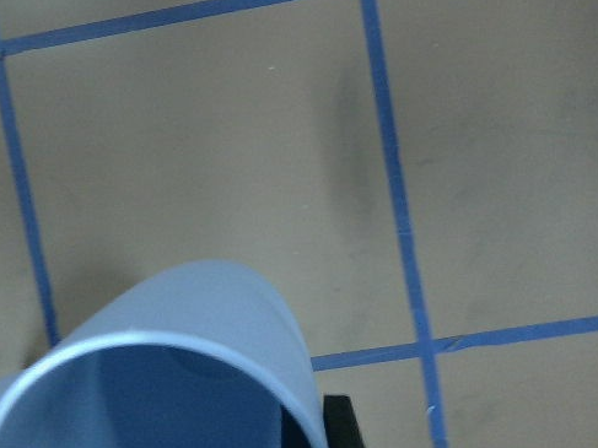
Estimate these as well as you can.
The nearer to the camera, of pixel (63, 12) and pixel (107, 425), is pixel (107, 425).
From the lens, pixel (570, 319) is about 36.8 cm away.
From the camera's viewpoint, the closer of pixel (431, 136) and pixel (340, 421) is pixel (340, 421).
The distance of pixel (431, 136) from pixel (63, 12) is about 24.7 cm.
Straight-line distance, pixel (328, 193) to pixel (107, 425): 22.0 cm.
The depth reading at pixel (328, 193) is 36.4 cm.
